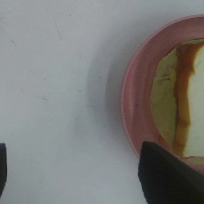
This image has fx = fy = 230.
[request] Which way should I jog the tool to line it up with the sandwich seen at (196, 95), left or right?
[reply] Right
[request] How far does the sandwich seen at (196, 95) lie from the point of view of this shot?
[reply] About 0.245 m
